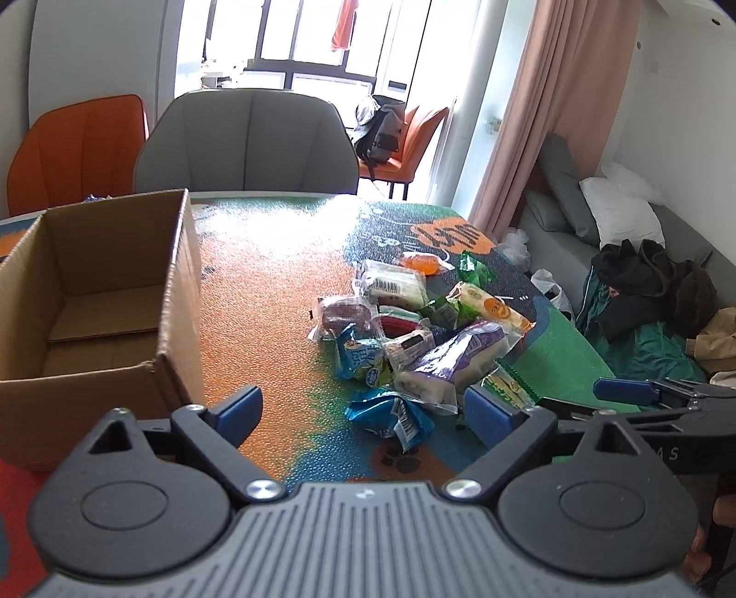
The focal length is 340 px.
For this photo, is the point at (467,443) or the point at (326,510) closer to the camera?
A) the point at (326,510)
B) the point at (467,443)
A)
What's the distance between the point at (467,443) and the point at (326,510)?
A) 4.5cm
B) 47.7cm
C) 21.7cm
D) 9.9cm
C)
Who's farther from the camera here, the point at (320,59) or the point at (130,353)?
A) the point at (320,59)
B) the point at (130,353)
A)
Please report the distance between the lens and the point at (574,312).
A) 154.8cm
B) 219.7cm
A)
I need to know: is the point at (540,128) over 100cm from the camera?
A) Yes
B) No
A)
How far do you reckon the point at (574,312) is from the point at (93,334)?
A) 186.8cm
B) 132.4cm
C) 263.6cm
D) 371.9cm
A)
